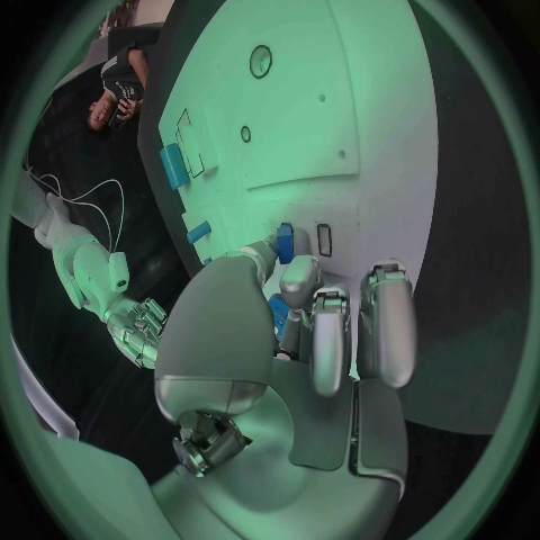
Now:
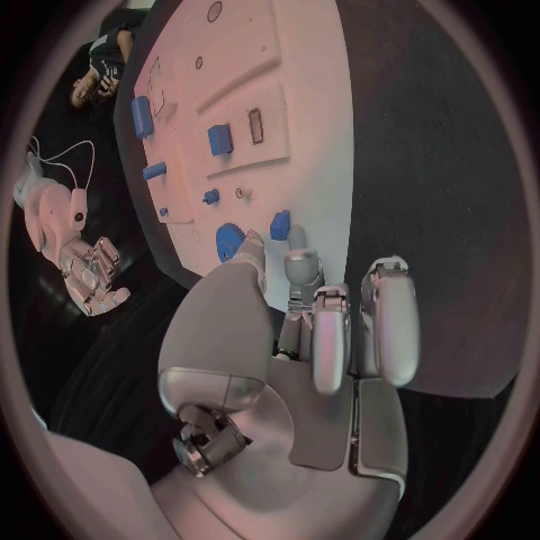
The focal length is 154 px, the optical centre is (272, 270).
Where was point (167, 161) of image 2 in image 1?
[210, 221]
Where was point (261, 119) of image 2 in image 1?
[331, 237]
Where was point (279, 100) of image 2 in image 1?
[353, 225]
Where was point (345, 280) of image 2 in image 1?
hidden
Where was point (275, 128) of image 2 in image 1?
[345, 250]
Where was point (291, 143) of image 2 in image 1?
[358, 263]
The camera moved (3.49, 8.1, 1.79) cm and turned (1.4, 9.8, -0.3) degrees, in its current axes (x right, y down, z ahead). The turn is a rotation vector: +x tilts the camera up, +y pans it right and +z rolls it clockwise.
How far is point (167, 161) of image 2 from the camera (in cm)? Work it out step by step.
In image 1: (210, 221)
Lens distortion: too large to triangulate
Estimated depth ≈ 18.1 cm
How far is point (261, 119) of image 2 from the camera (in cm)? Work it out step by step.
In image 1: (331, 237)
Lens distortion: too large to triangulate
Estimated depth ≈ 10.2 cm
